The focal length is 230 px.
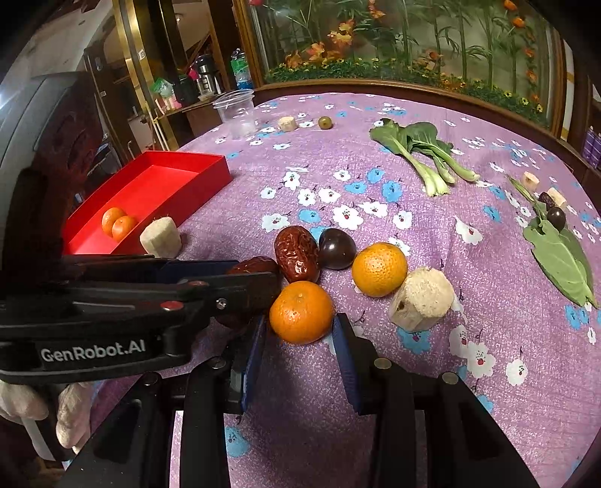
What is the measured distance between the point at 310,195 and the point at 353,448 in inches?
7.87

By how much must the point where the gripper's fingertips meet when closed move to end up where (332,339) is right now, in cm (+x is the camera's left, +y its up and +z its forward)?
(-1.8, -0.9, -0.7)

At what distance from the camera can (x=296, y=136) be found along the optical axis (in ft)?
1.079

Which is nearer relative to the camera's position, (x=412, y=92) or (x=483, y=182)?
(x=483, y=182)

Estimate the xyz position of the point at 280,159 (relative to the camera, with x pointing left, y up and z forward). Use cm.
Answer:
(2.2, 13.0, 28.0)

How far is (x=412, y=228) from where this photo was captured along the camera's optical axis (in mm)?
162

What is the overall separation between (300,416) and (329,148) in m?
0.289

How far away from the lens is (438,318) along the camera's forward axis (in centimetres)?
10.2

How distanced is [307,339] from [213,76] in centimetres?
194.8

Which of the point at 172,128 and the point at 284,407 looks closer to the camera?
the point at 284,407

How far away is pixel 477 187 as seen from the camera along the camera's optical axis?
18.9 centimetres

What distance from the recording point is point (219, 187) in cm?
25.3

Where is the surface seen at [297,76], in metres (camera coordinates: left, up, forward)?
(-0.003, 1.077, 1.049)

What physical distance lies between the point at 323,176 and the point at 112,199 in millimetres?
361

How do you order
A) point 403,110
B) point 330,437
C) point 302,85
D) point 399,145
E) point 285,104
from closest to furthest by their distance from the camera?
point 330,437 → point 399,145 → point 403,110 → point 285,104 → point 302,85

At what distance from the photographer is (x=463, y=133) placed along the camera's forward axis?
11.76 inches

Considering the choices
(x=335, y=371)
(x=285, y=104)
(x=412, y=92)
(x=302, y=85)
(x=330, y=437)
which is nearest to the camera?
(x=330, y=437)

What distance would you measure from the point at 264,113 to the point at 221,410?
578mm

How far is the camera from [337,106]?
1.396ft

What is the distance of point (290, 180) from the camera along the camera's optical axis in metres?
0.234

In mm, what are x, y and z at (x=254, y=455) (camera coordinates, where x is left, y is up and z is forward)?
(22, -100, 85)

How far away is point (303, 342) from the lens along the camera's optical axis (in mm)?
113

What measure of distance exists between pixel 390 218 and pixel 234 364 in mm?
161

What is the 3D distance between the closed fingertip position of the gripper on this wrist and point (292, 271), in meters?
0.030

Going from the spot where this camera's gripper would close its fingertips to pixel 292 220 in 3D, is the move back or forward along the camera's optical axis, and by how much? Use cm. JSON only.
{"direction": "forward", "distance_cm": 6.5}

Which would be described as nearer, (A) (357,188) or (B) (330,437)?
(B) (330,437)

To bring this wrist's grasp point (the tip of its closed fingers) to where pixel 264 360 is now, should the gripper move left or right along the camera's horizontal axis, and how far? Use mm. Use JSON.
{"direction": "left", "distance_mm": 20}
